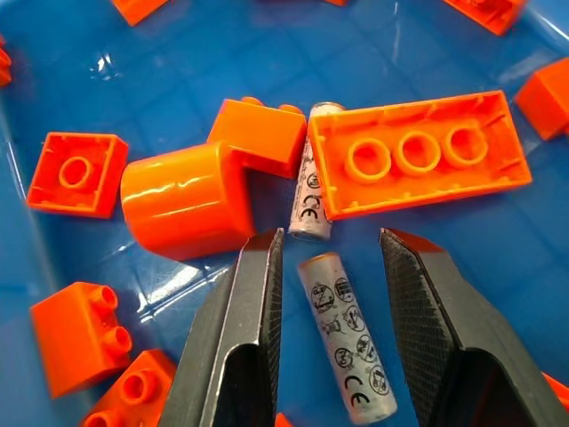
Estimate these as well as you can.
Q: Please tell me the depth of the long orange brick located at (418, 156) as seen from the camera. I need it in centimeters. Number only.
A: 10.8
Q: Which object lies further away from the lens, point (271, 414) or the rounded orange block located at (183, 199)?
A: rounded orange block located at (183, 199)
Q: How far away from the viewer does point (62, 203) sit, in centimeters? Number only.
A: 12.7
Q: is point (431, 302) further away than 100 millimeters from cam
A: No
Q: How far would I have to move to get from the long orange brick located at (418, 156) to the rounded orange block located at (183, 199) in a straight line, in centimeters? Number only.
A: 7.2
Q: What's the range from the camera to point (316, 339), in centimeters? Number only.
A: 11.1
